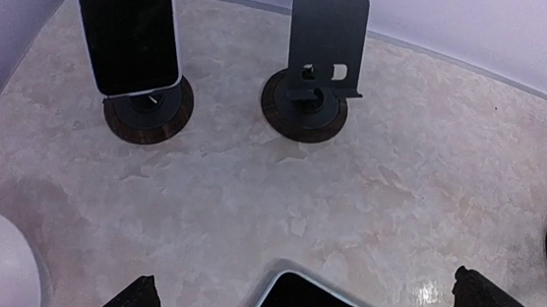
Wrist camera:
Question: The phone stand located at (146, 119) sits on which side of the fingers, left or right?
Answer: Left

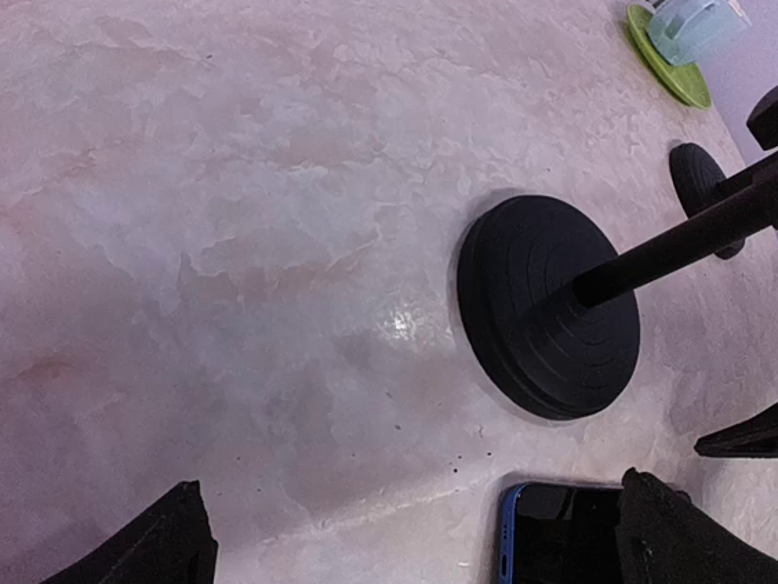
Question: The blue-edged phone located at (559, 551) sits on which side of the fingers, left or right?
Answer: Right

